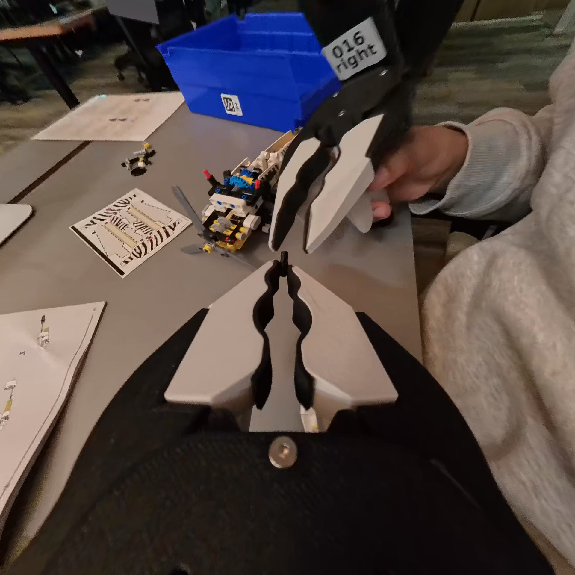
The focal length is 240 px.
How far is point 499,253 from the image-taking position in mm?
196

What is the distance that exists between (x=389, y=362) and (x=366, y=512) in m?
0.040

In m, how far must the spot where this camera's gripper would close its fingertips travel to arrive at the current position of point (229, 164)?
0.299

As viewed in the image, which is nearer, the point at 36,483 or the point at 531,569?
the point at 531,569

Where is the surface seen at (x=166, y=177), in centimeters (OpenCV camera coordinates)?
(-18.8, -17.0, 37.4)

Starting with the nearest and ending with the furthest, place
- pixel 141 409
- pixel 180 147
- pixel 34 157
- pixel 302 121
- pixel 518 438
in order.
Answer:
pixel 141 409 < pixel 518 438 < pixel 302 121 < pixel 180 147 < pixel 34 157

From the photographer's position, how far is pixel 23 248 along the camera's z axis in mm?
317

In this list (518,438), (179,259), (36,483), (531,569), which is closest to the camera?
(531,569)

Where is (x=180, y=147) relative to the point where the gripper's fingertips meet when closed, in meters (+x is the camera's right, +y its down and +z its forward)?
(-0.188, -0.231, 0.272)

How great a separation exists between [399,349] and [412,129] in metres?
0.201

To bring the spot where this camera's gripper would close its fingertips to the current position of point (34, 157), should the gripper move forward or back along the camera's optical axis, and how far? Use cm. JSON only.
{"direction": "forward", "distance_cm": 31.1}

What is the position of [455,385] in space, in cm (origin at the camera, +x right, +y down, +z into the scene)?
(12.6, 7.4, 18.2)

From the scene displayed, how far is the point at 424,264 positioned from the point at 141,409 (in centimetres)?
29.2

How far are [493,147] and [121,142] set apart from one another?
0.580m

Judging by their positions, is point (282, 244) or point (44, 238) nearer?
point (282, 244)

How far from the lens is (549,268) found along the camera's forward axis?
16.3 centimetres

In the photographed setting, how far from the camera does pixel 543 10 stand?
2702 millimetres

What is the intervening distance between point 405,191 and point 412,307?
0.354 feet

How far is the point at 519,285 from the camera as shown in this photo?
168 millimetres

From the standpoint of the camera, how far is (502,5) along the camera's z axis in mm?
2721

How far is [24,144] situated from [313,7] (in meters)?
0.674

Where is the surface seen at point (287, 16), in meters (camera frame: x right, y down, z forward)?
(0.000, -0.509, 0.453)

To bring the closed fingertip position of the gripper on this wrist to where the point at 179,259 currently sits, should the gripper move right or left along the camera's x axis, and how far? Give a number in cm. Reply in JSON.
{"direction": "left", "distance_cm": 12.3}

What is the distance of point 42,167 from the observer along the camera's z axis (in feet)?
1.435

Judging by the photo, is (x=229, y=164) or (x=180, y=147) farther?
(x=180, y=147)

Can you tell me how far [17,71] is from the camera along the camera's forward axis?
136.01 inches

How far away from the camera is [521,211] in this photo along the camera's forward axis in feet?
0.849
